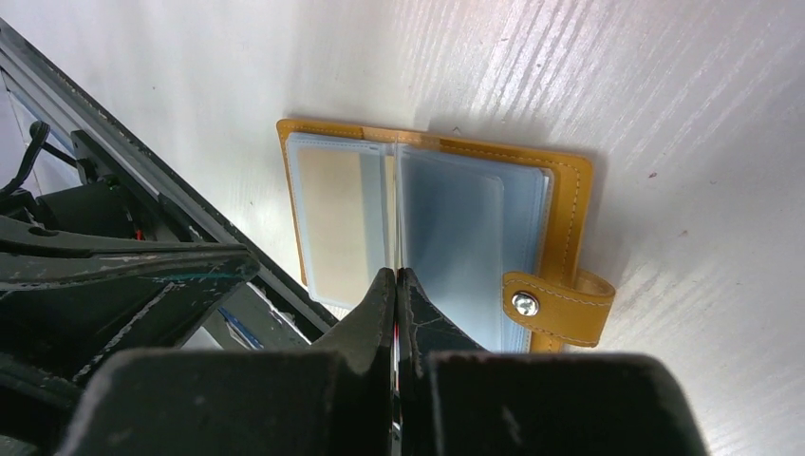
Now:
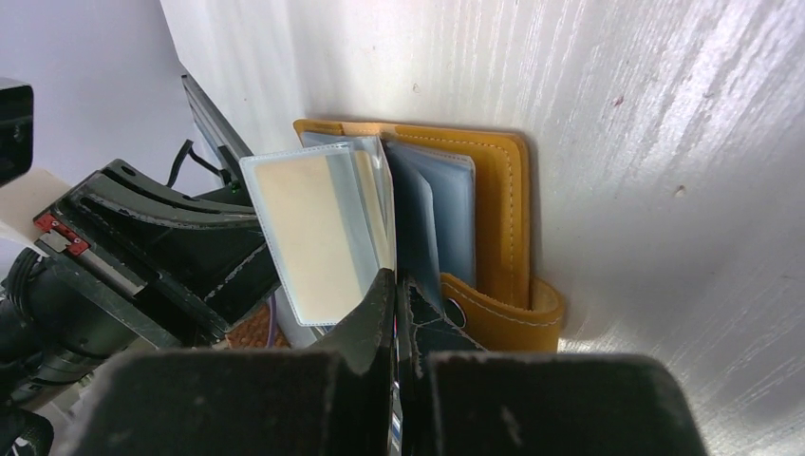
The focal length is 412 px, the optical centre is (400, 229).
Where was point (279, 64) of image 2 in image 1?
[244, 67]
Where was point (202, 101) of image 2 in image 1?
[37, 69]
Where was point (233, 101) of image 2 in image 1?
[123, 84]
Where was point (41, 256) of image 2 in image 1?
out of view
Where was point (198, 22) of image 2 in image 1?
out of view
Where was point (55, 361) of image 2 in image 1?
out of view
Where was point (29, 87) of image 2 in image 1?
out of view
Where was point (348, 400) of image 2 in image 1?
on the gripper
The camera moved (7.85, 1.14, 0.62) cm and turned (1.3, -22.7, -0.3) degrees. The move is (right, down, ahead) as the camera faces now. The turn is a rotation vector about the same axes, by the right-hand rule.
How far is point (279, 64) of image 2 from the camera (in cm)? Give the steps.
Same point in image 1: (244, 67)
Lens distortion: small
Corrected for the turn = (244, 67) rotated by (-1.3, 22.7, 0.3) degrees = (415, 87)
Shift in x = 415 − 279 = 136 px
Pixels from centre = 415 − 400 = 15 px
Depth = (focal length × move right − pixels from centre × move ahead) / shift = (412 × 7.85 − 15 × 0.62) / 136 = (3234.2 − 9.3) / 136 = 3224.9 / 136 = 23.7 cm
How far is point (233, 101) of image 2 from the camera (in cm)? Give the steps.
Same point in image 1: (123, 84)
Lens distortion: small
Corrected for the turn = (123, 84) rotated by (-1.3, 22.7, 0.3) degrees = (320, 115)
Shift in x = 320 − 233 = 87 px
Pixels from centre = 320 − 400 = -80 px
Depth = (focal length × move right − pixels from centre × move ahead) / shift = (412 × 7.85 − (-80) × 0.62) / 87 = (3234.2 − (-49.6)) / 87 = 3283.8 / 87 = 37.7 cm
